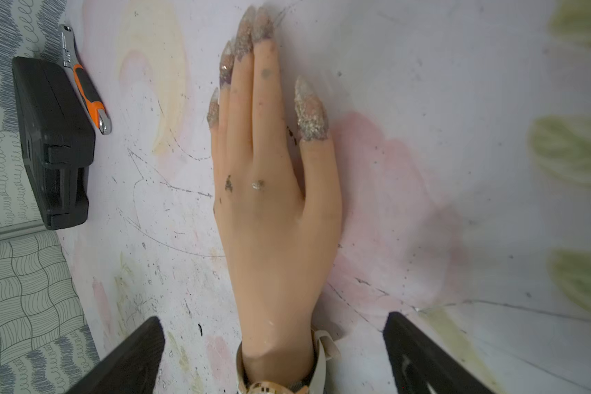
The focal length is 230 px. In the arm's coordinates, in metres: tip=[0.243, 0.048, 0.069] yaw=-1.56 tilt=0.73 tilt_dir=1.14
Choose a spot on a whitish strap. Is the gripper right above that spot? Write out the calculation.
Whitish strap: pixel (320, 365)
Spot straight below the gripper: (314, 290)
Offset right in the picture ≈ 0.005 m
Offset up in the picture ≈ -0.041 m
Picture right, in the arm's axes = (cos(yaw), sin(yaw)) = (cos(-1.56), sin(-1.56)) = (0.011, -1.000)
Picture up, in the arm's axes = (-sin(yaw), cos(yaw)) = (1.000, 0.011)
Move = offset right × picture right + offset up × picture up = 0.005 × (0.011, -1.000) + (-0.041) × (1.000, 0.011) = (-0.041, -0.005) m
Target = tip + move = (0.243, 0.048) + (-0.041, -0.005) = (0.202, 0.043) m
Length of the move = √((-0.041)² + (-0.005)²) = 0.041 m
Lined up (within 0.02 m)? 0.041 ≥ 0.02, so no
